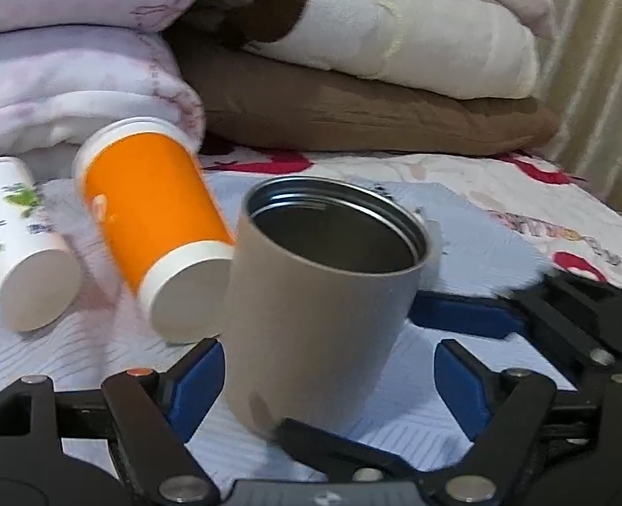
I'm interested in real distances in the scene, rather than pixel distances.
The Euclidean distance from the point at 91,57 to the point at 200,242 measures 20.5 cm.
From the lens, the point at 91,57 is about 32.6 cm away.
The point at 5,308 is at a depth of 20.4 cm.
